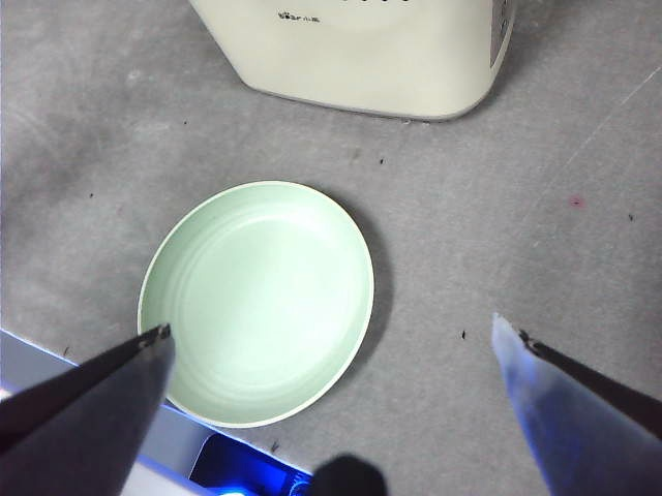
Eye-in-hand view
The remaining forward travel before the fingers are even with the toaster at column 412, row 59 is 9.5 inches.
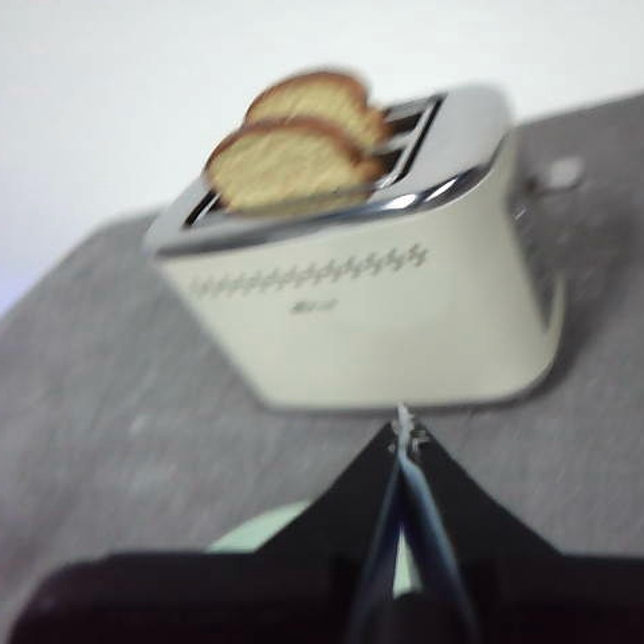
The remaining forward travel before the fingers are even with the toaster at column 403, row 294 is 8.6 inches.
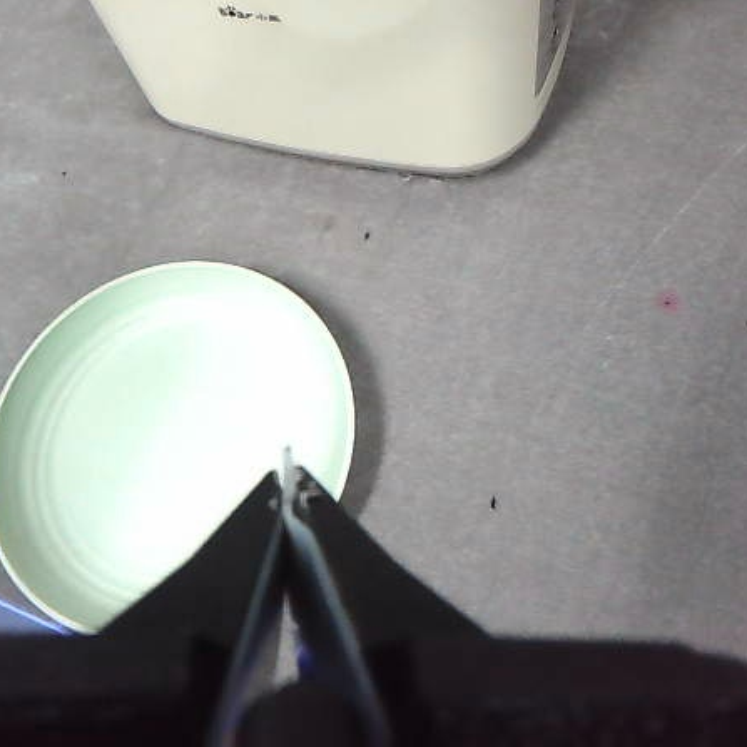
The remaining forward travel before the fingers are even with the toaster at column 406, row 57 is 9.9 inches.
